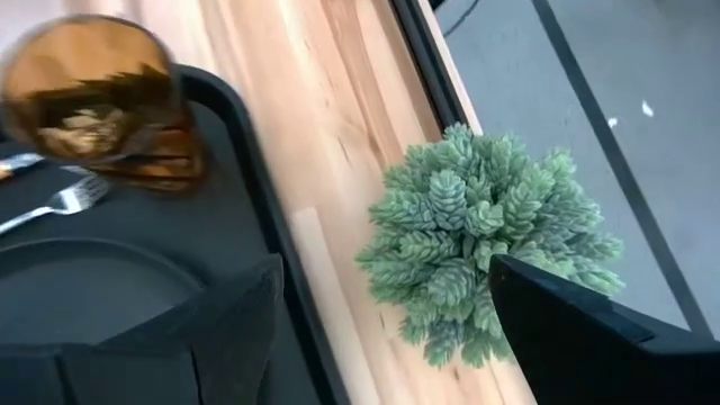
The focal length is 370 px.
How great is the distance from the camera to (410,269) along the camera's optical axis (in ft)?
0.695

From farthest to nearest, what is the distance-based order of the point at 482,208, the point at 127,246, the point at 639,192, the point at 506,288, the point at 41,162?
the point at 639,192, the point at 41,162, the point at 127,246, the point at 482,208, the point at 506,288

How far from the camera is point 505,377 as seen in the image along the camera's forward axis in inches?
12.04

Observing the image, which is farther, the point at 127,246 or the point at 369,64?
the point at 369,64

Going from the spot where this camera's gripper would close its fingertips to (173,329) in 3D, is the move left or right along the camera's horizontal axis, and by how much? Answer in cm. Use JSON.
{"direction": "left", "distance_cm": 4.1}

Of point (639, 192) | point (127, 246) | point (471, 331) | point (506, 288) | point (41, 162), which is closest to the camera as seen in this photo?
point (506, 288)

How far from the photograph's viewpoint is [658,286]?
131.7 cm

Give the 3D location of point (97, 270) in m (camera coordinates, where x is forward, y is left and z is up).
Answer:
(0.266, 0.191, -0.048)

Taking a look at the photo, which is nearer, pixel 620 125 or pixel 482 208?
pixel 482 208

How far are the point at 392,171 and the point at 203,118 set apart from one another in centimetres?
18.5

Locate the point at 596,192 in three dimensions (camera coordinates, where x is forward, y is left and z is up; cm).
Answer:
(136.6, -90.5, 4.8)

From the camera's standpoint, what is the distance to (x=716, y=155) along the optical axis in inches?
58.54

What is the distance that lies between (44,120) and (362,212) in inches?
8.70

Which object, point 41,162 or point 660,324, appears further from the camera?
point 41,162

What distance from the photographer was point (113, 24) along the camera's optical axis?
0.204m

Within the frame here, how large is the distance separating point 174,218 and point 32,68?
0.135 m

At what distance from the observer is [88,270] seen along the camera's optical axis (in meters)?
0.266

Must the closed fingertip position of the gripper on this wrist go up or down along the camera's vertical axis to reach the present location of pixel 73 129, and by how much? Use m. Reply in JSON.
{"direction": "up", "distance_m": 0.061}

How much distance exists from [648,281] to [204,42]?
5.270ft

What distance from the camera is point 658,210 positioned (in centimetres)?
138.9

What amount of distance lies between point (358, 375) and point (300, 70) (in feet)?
0.901

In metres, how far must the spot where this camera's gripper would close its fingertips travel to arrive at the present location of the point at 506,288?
0.032

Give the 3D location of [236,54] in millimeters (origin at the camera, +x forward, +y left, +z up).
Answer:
(341, 112, 142)

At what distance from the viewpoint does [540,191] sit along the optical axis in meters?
0.196

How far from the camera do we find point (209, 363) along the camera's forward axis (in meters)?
0.063

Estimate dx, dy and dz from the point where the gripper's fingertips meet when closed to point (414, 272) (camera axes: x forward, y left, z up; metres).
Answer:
(0.103, -0.023, -0.020)

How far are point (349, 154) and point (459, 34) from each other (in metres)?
1.336
